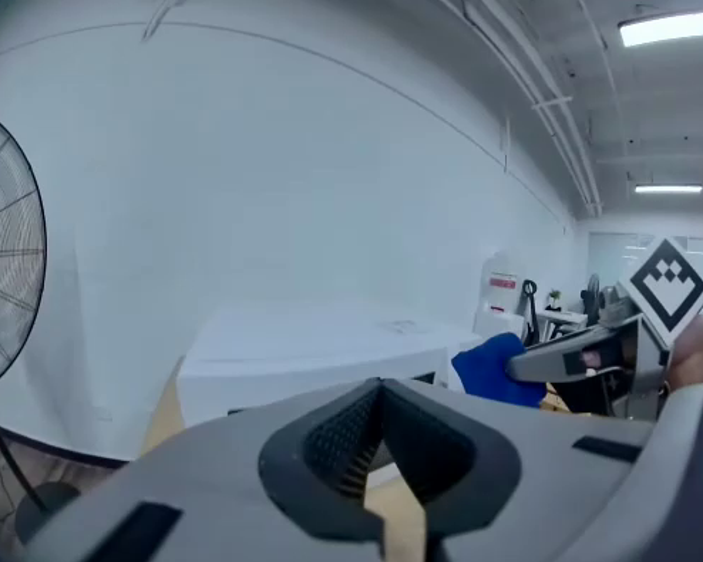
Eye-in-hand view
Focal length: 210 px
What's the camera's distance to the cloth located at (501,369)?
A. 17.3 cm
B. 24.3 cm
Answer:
A.
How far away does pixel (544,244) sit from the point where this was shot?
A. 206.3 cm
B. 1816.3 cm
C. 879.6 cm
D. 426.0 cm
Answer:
A.
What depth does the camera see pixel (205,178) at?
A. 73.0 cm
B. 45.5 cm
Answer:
A.
